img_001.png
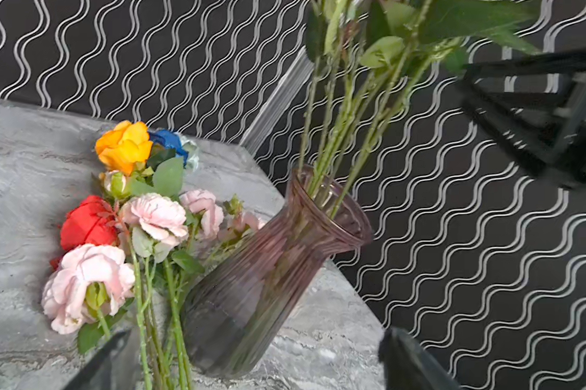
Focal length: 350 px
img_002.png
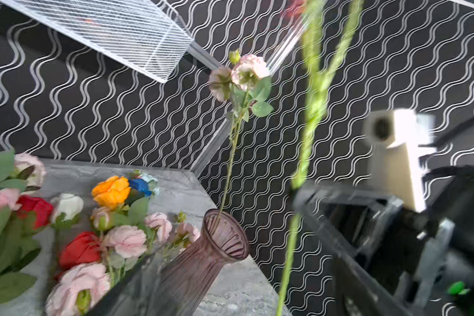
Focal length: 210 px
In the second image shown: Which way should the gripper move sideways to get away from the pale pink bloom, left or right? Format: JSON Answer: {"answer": "right"}
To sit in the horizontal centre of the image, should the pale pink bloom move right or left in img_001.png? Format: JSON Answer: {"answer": "right"}
